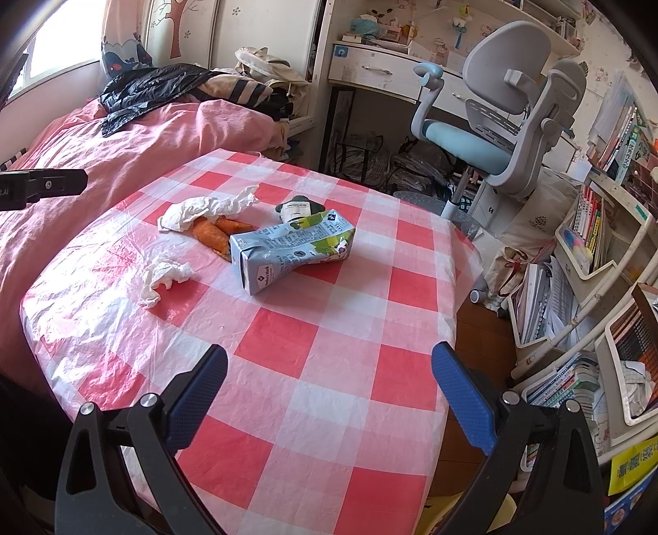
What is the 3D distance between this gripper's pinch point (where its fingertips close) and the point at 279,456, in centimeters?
8.8

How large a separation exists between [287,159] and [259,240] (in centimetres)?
90.8

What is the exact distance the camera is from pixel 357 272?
0.27m

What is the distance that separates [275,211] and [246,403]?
0.24m

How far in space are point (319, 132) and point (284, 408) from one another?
122.5 cm

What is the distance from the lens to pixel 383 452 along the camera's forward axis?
0.14m

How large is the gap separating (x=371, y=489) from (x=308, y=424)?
0.216ft

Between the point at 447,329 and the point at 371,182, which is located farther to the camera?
the point at 371,182

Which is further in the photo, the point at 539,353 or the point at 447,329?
the point at 539,353

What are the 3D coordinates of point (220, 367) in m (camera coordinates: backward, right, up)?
(-0.094, -0.045, -0.038)

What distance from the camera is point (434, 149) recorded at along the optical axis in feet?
4.16

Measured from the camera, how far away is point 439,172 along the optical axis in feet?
4.13

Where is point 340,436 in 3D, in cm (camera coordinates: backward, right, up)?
(-15.0, 0.8, -11.0)

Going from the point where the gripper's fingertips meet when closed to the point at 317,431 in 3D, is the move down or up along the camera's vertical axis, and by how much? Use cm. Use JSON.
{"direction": "down", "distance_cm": 7.0}

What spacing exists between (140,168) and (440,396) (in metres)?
0.54

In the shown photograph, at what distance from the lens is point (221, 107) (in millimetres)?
516

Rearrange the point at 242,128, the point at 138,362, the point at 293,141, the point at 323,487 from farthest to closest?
the point at 293,141 > the point at 242,128 > the point at 138,362 > the point at 323,487

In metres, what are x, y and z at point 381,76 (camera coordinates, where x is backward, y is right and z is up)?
(-0.790, 0.218, 0.826)

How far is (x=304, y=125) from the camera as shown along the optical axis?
88.7 centimetres

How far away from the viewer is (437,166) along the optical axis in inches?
50.28

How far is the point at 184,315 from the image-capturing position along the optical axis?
19.7cm

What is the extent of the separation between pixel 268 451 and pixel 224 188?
351 millimetres

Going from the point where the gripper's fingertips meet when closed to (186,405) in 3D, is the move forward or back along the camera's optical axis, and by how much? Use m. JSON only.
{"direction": "back", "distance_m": 0.065}

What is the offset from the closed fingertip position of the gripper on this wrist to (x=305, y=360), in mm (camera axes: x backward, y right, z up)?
(-61, -19, -29)

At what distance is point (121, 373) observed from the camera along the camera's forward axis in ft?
0.47

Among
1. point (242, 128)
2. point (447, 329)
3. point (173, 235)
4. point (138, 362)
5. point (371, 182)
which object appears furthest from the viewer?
point (371, 182)

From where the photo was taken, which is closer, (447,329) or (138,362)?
(138,362)
